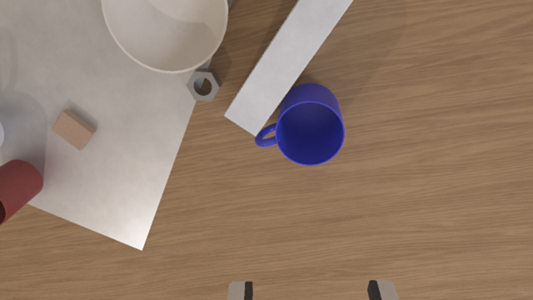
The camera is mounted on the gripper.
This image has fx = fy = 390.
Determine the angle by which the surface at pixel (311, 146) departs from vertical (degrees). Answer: 1 degree.
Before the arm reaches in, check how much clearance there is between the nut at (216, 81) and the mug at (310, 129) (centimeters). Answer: 7 cm.
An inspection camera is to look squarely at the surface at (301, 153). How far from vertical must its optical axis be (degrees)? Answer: 90 degrees.
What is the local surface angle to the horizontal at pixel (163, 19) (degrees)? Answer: 0 degrees.
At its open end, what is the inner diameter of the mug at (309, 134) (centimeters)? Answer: 8 cm.
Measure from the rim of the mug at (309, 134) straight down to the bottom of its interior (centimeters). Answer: 8 cm.
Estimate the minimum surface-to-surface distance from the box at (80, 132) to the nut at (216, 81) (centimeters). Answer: 17 cm.
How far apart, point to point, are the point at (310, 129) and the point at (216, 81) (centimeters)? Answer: 14 cm.
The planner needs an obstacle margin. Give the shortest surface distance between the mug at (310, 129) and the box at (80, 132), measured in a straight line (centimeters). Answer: 24 cm.
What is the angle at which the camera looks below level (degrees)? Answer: 65 degrees.
